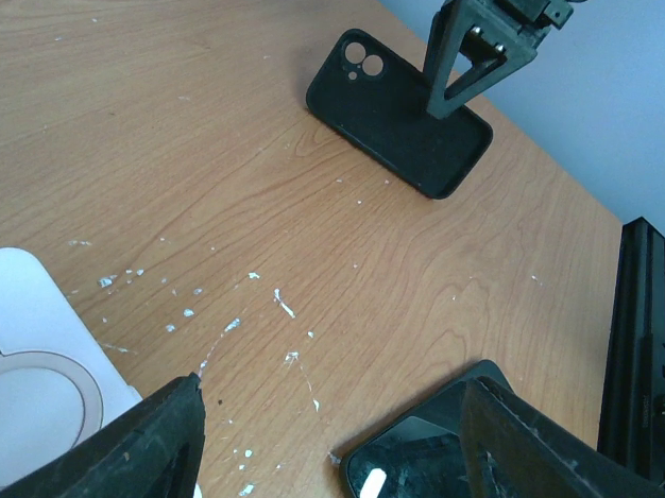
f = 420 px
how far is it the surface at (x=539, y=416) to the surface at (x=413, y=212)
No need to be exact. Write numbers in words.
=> Twenty-nine centimetres.
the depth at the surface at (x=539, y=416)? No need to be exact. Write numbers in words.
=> Seven centimetres.
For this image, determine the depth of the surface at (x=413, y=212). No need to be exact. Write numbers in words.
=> Thirty-five centimetres.
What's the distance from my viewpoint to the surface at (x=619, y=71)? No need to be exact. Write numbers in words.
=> Forty-eight centimetres.
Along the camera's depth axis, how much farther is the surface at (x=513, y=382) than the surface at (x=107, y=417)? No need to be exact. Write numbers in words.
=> Thirteen centimetres.
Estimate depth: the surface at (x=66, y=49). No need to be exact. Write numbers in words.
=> Twenty-seven centimetres.
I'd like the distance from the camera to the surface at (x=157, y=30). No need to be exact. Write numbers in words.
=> Thirty-two centimetres.
